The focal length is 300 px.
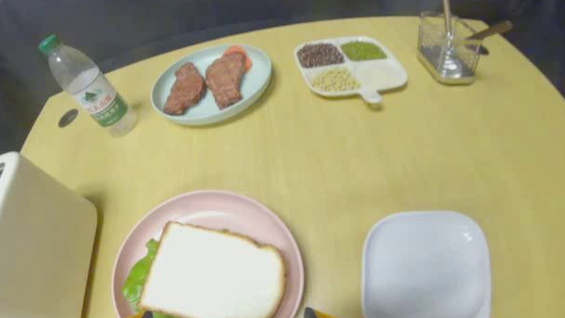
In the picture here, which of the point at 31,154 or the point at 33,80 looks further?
the point at 33,80

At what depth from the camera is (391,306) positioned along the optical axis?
0.248 meters

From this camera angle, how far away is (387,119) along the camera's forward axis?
40.8 centimetres

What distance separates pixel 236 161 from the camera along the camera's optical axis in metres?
0.395

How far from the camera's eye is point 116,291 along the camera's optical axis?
0.869 feet

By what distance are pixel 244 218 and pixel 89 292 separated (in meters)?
0.235

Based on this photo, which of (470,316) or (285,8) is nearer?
(470,316)

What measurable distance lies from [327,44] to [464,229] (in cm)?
41.8

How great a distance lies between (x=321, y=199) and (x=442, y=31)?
366mm

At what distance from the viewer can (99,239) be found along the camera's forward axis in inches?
13.53

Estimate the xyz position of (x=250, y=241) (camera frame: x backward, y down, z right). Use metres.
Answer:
(-0.286, 0.092, -0.030)

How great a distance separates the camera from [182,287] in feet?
0.814

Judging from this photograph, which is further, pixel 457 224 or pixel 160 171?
pixel 160 171

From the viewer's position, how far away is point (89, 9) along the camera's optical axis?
1.869ft

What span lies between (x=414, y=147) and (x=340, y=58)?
22.0 centimetres

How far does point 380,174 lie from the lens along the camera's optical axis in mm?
352

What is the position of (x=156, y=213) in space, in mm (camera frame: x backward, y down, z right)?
(-323, 71, -144)
